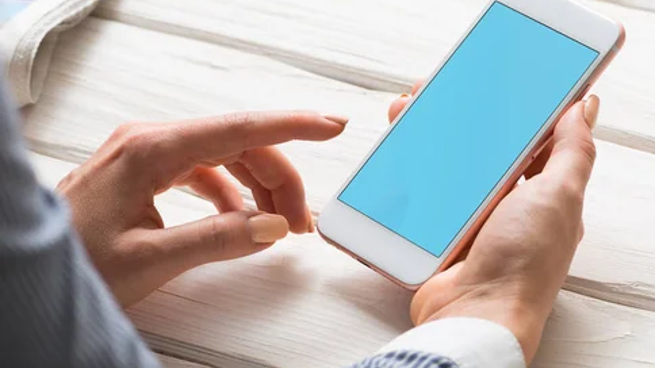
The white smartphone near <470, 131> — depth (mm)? approximately 643 millimetres
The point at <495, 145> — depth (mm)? approximately 639 millimetres
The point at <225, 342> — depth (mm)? approximately 624 millimetres
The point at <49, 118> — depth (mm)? approximately 696 millimetres
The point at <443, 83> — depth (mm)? approximately 658 millimetres
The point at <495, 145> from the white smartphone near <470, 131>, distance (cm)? approximately 1.1 centimetres
